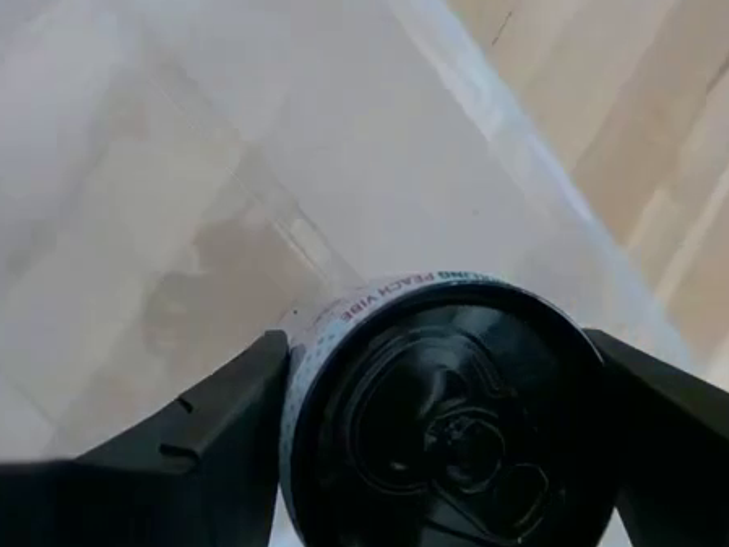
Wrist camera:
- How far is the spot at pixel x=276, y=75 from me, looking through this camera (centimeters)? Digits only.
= 24.0
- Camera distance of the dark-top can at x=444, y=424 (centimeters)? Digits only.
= 8.7
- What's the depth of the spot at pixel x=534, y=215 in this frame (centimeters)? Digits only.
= 27.1
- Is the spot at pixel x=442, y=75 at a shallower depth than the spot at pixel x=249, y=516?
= Nope.
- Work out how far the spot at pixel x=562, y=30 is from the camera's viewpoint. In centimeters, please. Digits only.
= 27.3
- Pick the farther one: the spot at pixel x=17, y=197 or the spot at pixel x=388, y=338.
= spot at pixel x=17, y=197
